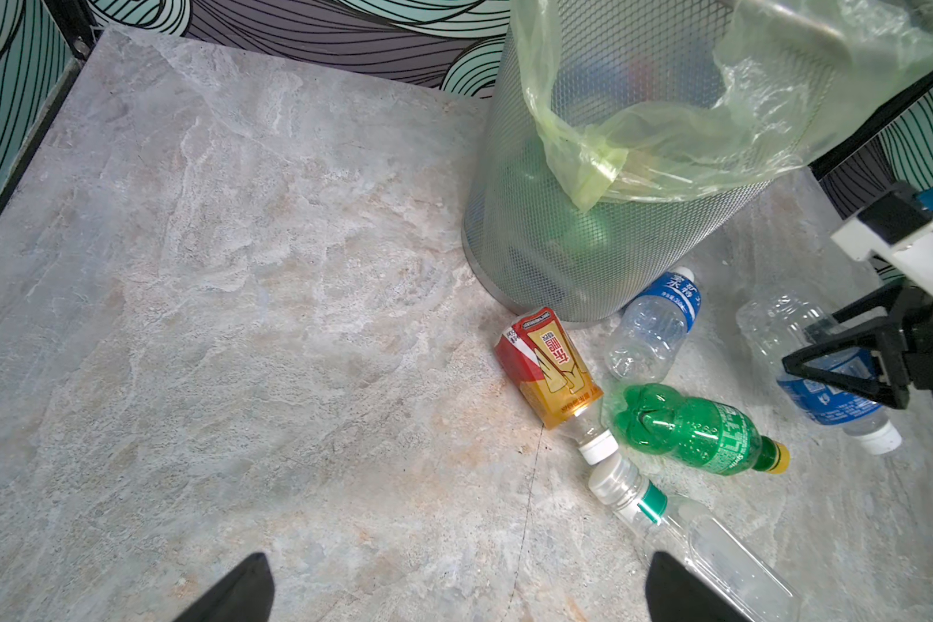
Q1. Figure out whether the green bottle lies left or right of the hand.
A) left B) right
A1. B

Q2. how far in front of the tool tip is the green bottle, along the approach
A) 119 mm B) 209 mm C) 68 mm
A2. B

